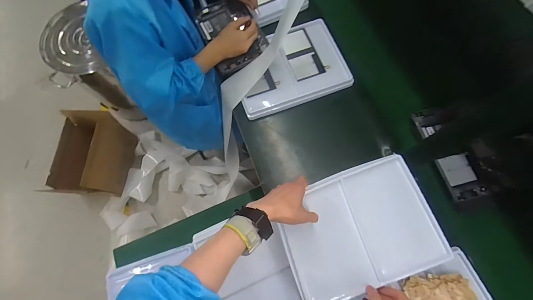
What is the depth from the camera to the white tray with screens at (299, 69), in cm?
78.1
